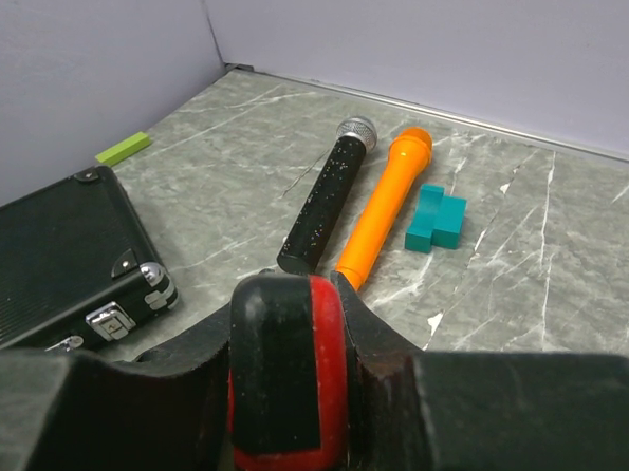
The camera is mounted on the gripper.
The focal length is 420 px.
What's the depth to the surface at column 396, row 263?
41.6 cm
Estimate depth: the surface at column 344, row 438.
8.0 cm
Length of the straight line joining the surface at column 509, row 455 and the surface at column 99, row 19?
68.9 cm
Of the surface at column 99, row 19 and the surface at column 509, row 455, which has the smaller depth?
the surface at column 509, row 455
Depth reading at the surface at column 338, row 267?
38.7 cm
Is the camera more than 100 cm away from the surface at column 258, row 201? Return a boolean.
false
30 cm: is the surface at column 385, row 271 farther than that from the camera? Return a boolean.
true
